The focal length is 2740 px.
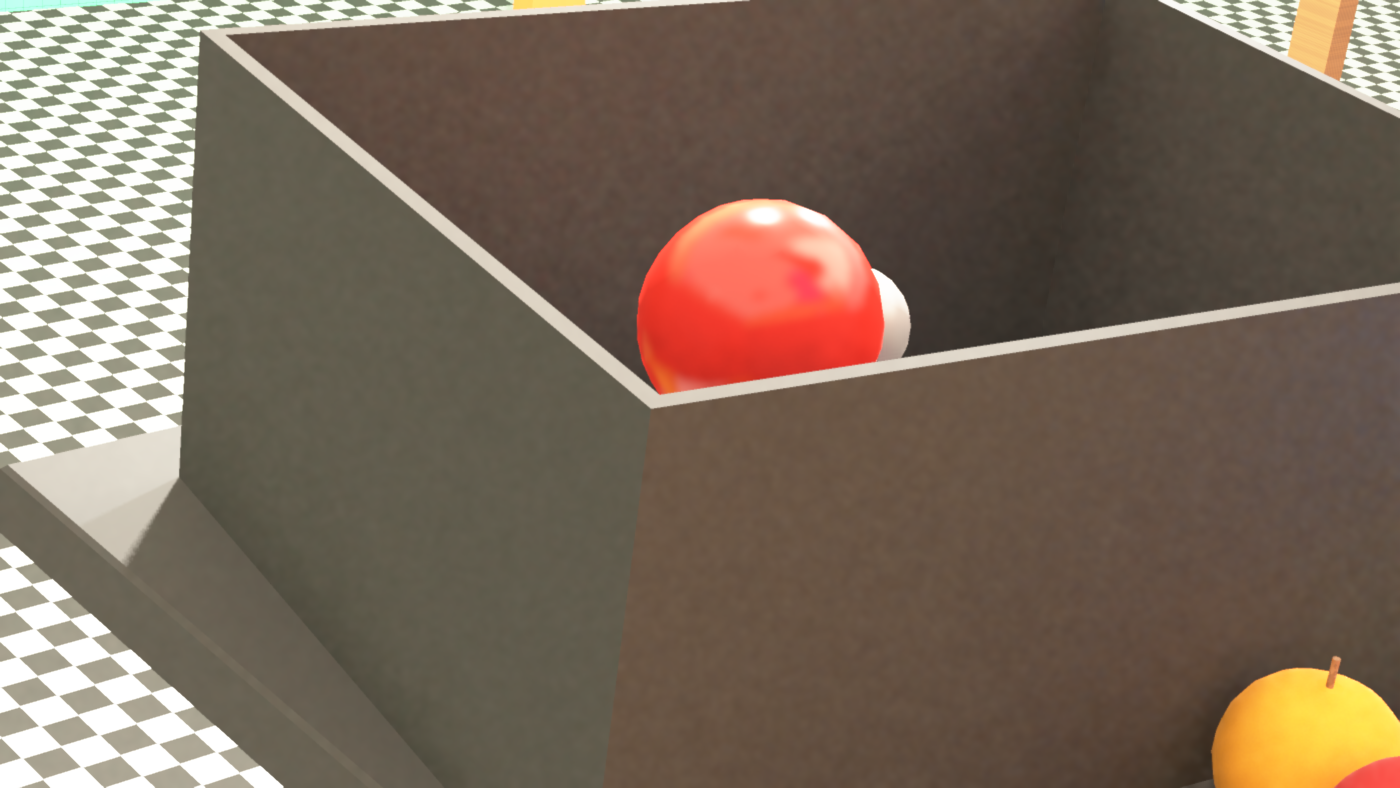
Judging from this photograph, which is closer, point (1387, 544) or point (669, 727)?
point (669, 727)

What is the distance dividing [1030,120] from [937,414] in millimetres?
402

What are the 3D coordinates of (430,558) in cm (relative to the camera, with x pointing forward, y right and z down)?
(82.4, -8.1, 4.9)

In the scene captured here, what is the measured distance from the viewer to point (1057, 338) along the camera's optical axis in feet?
2.540

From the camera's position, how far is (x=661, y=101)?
1030mm

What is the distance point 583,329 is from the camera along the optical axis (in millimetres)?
1057

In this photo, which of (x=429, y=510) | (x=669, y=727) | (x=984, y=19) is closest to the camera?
(x=669, y=727)

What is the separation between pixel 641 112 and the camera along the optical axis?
1027 mm

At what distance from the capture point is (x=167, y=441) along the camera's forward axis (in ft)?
3.343

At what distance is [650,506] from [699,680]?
0.206 feet

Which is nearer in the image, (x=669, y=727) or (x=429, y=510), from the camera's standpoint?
(x=669, y=727)

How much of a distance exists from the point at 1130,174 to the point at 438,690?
43.1 cm

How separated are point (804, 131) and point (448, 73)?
0.163 metres

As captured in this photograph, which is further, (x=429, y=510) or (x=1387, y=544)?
(x=1387, y=544)

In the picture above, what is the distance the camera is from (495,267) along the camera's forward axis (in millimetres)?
771

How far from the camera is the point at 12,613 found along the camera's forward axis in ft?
8.004

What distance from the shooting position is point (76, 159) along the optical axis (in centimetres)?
342.7

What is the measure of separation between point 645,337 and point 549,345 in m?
0.129

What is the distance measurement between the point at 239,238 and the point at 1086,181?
395mm

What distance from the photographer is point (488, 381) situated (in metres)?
0.776

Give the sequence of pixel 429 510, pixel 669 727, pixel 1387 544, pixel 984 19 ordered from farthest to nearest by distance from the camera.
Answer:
pixel 984 19
pixel 1387 544
pixel 429 510
pixel 669 727

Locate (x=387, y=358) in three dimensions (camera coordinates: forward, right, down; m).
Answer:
(0.831, -0.095, -0.011)

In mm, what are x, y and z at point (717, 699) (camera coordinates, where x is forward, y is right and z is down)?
(758, 5, 84)
